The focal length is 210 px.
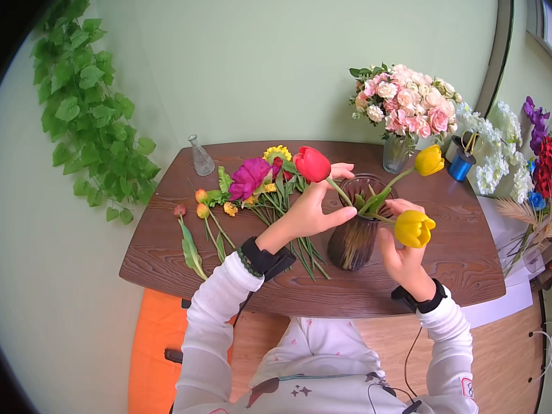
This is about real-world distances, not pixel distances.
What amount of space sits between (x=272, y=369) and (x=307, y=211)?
45.6cm

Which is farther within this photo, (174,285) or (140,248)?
(140,248)

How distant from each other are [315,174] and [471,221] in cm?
60.7

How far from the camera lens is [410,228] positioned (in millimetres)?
171

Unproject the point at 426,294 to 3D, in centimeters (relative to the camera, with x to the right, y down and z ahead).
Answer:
(22.9, 13.5, 24.5)

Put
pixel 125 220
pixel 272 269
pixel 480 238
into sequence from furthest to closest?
pixel 125 220 → pixel 480 238 → pixel 272 269

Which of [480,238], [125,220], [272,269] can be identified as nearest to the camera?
[272,269]

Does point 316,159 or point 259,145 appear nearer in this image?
point 316,159

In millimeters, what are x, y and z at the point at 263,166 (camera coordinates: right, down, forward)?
(-34, -105, 549)

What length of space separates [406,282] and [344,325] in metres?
0.34

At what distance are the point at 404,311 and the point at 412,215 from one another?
0.34 metres

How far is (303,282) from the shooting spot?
1.455 feet

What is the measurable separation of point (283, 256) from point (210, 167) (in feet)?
1.57

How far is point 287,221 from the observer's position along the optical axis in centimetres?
30.9

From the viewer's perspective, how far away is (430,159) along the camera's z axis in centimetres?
22.4

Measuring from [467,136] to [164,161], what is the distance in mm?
1335

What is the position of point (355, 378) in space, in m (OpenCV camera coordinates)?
(0.116, 0.267, 0.231)

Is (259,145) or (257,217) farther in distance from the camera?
(259,145)

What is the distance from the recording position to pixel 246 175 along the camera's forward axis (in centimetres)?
51.9

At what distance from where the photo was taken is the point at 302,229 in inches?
11.38

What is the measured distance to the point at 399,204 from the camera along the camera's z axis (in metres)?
0.23

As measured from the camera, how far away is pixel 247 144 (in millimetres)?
774

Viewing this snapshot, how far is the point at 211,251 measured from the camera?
521 mm
